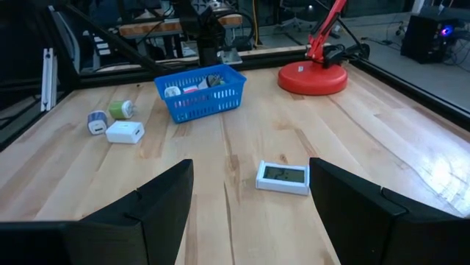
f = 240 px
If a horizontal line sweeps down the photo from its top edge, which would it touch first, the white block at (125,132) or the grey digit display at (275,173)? The white block
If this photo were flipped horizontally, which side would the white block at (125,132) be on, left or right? Right
